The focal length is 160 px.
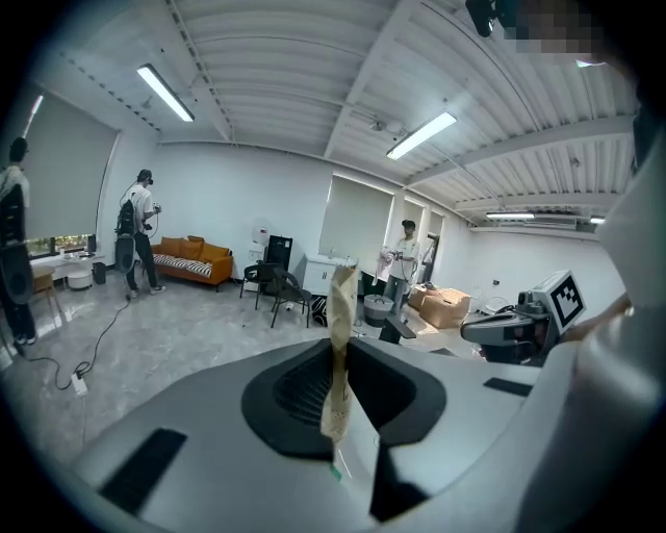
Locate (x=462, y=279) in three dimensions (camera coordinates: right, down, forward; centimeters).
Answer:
(409.0, 57.8, 420.3)

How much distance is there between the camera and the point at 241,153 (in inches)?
92.23

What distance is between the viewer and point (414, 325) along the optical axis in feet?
7.999

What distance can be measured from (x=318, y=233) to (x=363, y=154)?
5.712 feet

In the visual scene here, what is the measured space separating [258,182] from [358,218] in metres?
2.089

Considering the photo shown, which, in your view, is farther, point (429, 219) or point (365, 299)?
point (429, 219)

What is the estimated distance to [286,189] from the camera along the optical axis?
8.884ft

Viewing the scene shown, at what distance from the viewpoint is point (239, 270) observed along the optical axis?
105.74 inches

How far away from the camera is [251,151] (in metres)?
2.385

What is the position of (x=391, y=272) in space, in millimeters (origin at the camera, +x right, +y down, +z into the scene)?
(948, 178, 2516)

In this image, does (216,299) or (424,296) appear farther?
(424,296)

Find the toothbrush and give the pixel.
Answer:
[338,350]

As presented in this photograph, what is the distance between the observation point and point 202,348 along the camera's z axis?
1.052 m

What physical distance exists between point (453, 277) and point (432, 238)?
1401mm

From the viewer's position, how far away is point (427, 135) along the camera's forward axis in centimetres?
133.2

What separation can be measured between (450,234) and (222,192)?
5599 mm

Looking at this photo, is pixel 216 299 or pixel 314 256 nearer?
pixel 216 299

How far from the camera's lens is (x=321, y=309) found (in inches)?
76.52
